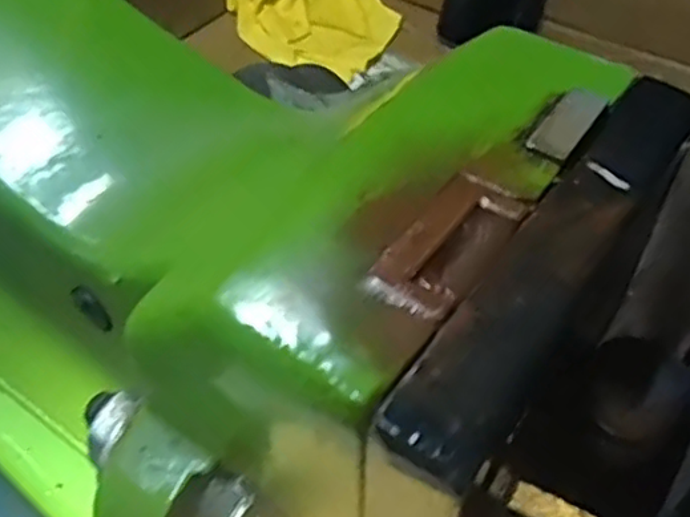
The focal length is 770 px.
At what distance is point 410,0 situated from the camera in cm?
80.5

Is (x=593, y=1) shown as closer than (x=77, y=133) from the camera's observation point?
No

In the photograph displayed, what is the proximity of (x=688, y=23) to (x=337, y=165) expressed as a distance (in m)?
0.650

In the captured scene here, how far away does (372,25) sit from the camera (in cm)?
77.2

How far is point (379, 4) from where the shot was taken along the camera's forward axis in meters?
0.786

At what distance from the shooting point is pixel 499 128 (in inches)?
4.95

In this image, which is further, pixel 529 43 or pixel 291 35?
pixel 291 35

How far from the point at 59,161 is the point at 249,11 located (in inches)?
26.57

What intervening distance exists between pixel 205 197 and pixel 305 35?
66.0 cm

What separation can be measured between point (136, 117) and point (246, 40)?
0.650 metres

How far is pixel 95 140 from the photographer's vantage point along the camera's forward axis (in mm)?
139

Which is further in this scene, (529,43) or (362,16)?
(362,16)

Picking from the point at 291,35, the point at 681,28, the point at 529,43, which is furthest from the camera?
the point at 291,35

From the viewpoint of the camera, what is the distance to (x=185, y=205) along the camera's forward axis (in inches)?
5.25

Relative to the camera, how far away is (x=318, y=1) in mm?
776

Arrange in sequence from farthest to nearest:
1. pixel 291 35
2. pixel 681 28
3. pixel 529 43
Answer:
pixel 291 35 > pixel 681 28 > pixel 529 43

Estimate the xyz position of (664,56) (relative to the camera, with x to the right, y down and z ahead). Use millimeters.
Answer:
(287, -182, 701)

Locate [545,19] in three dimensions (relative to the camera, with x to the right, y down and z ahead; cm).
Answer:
(18.9, -22.6, 73.5)

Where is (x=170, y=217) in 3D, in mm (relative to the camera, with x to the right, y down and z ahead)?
(-30, -7, 132)

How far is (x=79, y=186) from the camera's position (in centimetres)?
13.3

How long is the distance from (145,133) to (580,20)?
663mm

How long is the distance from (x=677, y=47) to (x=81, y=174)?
68.0cm

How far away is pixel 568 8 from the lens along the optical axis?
0.722 meters
